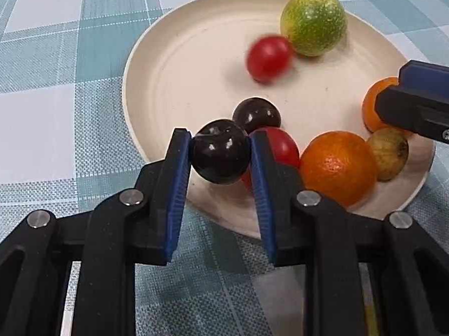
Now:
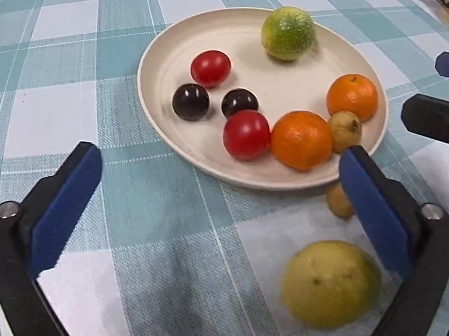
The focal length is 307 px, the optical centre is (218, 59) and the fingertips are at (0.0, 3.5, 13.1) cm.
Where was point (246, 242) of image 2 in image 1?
[265, 303]
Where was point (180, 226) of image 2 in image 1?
[181, 286]
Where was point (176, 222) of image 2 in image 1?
[175, 281]
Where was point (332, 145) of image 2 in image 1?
[376, 174]
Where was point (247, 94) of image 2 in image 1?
[266, 105]
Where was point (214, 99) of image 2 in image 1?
[223, 110]
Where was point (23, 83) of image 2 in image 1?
out of view
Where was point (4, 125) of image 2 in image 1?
out of view
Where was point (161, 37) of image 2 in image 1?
[156, 27]
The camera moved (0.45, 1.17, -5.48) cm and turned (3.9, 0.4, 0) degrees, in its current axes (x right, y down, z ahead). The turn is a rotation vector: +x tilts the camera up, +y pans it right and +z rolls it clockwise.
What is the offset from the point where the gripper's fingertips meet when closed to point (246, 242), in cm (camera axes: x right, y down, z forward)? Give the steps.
In image 1: (265, 303)
Lens distortion: too large to triangulate
Depth ≈ 15.1 cm
Right of the camera ≈ 1.6 cm
Down from the camera ≈ 10.4 cm
Offset = (right, down, depth) - fingertips = (1.6, 10.4, 15.1) - (0.0, 3.5, 13.1) = (1.6, 6.9, 2.0) cm
Between the fingers? no
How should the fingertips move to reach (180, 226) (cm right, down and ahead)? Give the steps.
In image 1: (181, 286)
Lens distortion: too large to triangulate
Depth ≈ 15.6 cm
Right of the camera ≈ -2.2 cm
Down from the camera ≈ 9.6 cm
Offset = (right, down, depth) - fingertips = (-2.2, 9.6, 15.6) - (0.0, 3.5, 13.1) = (-2.2, 6.1, 2.5) cm
Between the fingers? no
